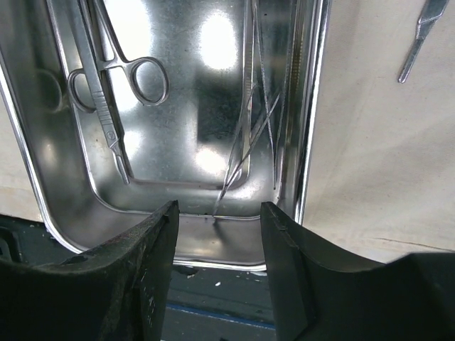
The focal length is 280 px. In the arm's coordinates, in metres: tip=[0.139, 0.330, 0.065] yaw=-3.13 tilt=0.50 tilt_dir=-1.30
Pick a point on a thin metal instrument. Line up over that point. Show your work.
Thin metal instrument: at (424, 24)
Going straight down, the gripper lands at: (231, 174)
Offset right in the picture ~ 0.101 m
Offset up in the picture ~ 0.094 m
Picture right, in the arm's axes = (cos(yaw), sin(yaw)) = (cos(-3.13), sin(-3.13)) = (-1.000, -0.012)
Picture up, in the arm's axes = (-sin(yaw), cos(yaw)) = (0.012, -1.000)
Move = offset right * picture right + offset up * picture up = 0.101 * (-1.000, -0.012) + 0.094 * (0.012, -1.000) = (-0.100, -0.095) m
Goal = tip + move = (0.139, 0.330) + (-0.100, -0.095) = (0.039, 0.235) m
Distance to move = sqrt((-0.100)**2 + (-0.095)**2) = 0.138 m
Lined up before moving (within 0.02 m)? 0.138 >= 0.02, so no
